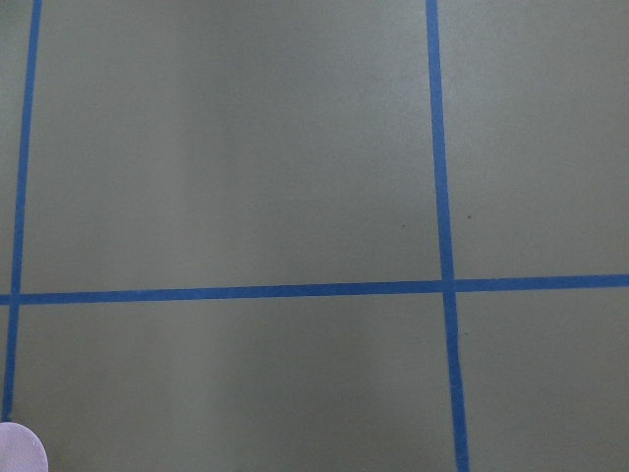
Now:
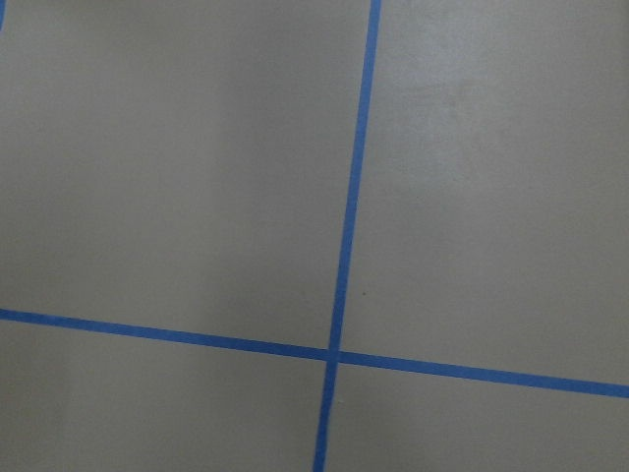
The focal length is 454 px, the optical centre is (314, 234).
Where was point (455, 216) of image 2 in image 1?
[551, 120]
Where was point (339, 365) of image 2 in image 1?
[457, 294]
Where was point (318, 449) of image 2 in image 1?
[452, 387]
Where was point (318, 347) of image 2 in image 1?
[433, 279]
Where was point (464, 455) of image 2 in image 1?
[612, 366]
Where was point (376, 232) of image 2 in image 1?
[470, 151]
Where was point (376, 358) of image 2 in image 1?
[496, 280]
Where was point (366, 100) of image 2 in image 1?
[432, 20]
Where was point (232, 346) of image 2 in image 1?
[338, 295]
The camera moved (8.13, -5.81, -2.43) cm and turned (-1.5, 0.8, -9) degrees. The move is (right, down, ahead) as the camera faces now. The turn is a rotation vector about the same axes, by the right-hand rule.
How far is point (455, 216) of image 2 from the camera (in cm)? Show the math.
In image 1: (551, 120)
Lens distortion: small
With the camera's turn undone = (551, 120) rotated by (1.5, -0.8, 9) degrees = (560, 146)
Shift in x = 560 - 455 = 105 px
Pixels from centre = 560 - 314 = 246 px
Depth = (focal length * move right - pixels from centre * move ahead) / shift = (454 * 8.13 - 246 * (-2.43)) / 105 = (3691.02 - (-597.78)) / 105 = 4288.8 / 105 = 40.8 cm
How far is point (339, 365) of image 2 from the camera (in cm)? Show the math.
In image 1: (457, 294)
Lens distortion: small
With the camera's turn undone = (457, 294) rotated by (1.5, -0.8, 9) degrees = (439, 303)
Shift in x = 439 - 339 = 100 px
Pixels from centre = 439 - 314 = 125 px
Depth = (focal length * move right - pixels from centre * move ahead) / shift = (454 * 8.13 - 125 * (-2.43)) / 100 = (3691.02 - (-303.75)) / 100 = 3994.77 / 100 = 39.9 cm
